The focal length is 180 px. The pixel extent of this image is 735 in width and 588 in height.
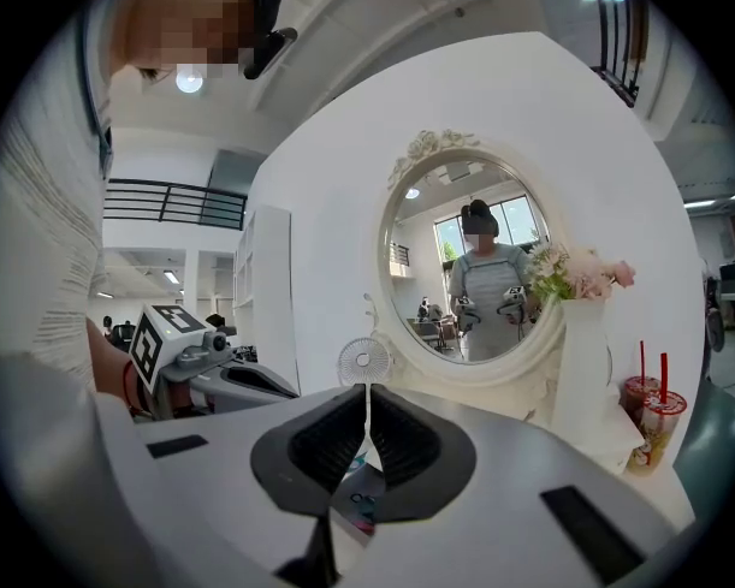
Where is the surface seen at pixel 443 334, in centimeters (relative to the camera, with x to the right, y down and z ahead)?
(21.7, 11.7, 49.1)

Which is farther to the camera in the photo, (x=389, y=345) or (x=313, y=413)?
(x=389, y=345)

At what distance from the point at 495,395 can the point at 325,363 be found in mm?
759

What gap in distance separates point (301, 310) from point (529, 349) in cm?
108.1

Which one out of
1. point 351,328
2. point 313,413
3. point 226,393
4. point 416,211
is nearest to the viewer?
point 313,413

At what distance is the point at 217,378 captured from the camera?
13.7 cm

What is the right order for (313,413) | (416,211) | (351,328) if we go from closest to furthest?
1. (313,413)
2. (416,211)
3. (351,328)

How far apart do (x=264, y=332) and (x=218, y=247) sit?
2875mm

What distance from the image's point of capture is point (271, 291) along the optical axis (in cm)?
109.4

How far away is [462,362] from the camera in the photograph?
0.436m

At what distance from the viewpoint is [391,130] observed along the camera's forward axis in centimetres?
59.6

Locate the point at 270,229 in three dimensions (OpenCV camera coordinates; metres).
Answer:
(-0.672, -0.450, 1.131)

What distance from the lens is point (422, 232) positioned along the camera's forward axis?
21.46 inches

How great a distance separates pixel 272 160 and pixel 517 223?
2.822 meters

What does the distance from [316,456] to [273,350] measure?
1.182 metres

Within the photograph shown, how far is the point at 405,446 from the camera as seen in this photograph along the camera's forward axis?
2.82 inches

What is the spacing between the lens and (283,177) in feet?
4.953

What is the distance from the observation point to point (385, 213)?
0.571m

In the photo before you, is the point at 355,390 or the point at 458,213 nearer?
the point at 355,390

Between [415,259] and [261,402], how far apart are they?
21.18 inches

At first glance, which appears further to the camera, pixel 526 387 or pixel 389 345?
pixel 389 345

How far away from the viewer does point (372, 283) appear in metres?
0.598

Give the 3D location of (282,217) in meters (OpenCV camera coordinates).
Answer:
(-0.624, -0.565, 1.203)
